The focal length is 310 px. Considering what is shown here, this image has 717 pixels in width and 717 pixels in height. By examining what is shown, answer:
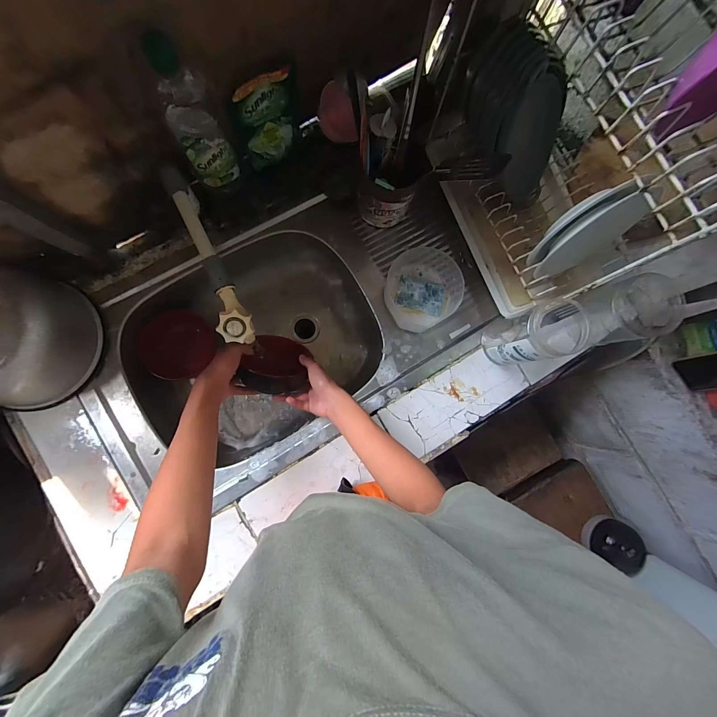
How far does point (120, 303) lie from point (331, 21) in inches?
23.26

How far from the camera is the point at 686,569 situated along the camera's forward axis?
899 mm

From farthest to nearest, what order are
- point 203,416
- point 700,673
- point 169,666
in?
point 203,416, point 169,666, point 700,673

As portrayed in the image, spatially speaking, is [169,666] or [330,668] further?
[169,666]

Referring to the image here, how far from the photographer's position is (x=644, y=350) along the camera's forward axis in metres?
0.695

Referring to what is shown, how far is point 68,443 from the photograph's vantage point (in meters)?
0.545

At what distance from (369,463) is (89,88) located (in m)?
0.592

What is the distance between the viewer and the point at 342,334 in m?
0.730

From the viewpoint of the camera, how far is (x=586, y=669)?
136mm

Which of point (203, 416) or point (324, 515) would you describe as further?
point (203, 416)

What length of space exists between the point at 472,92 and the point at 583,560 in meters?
0.663

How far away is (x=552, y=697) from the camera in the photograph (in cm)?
13.3

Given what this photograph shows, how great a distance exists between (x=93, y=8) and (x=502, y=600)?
615mm

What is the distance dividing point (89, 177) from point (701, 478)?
53.54 inches

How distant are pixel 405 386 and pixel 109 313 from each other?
1.894 feet

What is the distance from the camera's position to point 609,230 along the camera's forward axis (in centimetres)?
54.5

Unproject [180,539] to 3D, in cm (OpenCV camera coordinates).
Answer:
(-17.6, 17.9, 30.4)

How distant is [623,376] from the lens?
30.43 inches

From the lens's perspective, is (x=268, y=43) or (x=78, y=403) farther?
(x=78, y=403)

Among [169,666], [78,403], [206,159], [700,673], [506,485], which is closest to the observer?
[700,673]

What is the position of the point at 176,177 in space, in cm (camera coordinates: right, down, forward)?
(-28.8, -28.5, 48.7)

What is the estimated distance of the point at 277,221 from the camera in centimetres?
64.0

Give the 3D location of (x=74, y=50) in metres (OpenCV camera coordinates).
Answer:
(-0.306, -0.333, 0.333)
